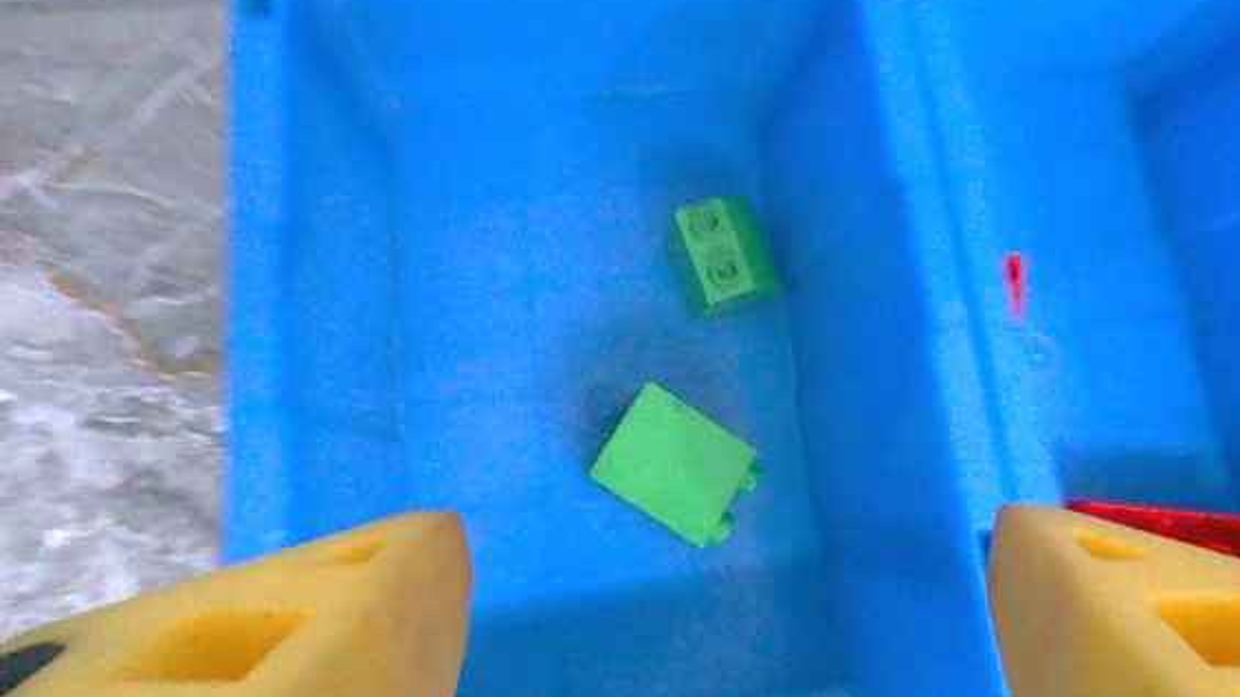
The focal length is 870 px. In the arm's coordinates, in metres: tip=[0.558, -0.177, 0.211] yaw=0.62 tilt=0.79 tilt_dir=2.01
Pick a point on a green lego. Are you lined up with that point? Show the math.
Green lego: at (667, 460)
Going straight down, the gripper lands at: (622, 535)
Offset right in the picture ~ 0.010 m
Offset up in the picture ~ 0.021 m
Picture right, in the arm's axes = (cos(yaw), sin(yaw)) = (cos(0.62), sin(0.62)) = (0.814, 0.581)
Picture up, in the arm's axes = (-sin(yaw), cos(yaw)) = (-0.581, 0.814)
Move = offset right * picture right + offset up * picture up = 0.010 * (0.814, 0.581) + 0.021 * (-0.581, 0.814) = (-0.004, 0.023) m
New position = tip + move = (0.558, -0.177) + (-0.004, 0.023) = (0.554, -0.154) m
Distance to move = sqrt((-0.004)**2 + 0.023**2) = 0.023 m
Lined up (within 0.02 m)? 0.023 >= 0.02, so no
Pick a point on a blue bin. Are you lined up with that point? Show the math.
Blue bin: at (1115, 71)
Going straight down, the gripper lands at: (622, 535)
Offset right in the picture ~ 0.188 m
Offset up in the picture ~ 0.173 m
Picture right, in the arm's axes = (cos(yaw), sin(yaw)) = (cos(0.62), sin(0.62)) = (0.814, 0.581)
Picture up, in the arm's axes = (-sin(yaw), cos(yaw)) = (-0.581, 0.814)
Move = offset right * picture right + offset up * picture up = 0.188 * (0.814, 0.581) + 0.173 * (-0.581, 0.814) = (0.053, 0.250) m
New position = tip + move = (0.558, -0.177) + (0.053, 0.250) = (0.611, 0.073) m
Distance to move = sqrt(0.053**2 + 0.250**2) = 0.256 m
Lined up (within 0.02 m)? 0.256 >= 0.02, so no
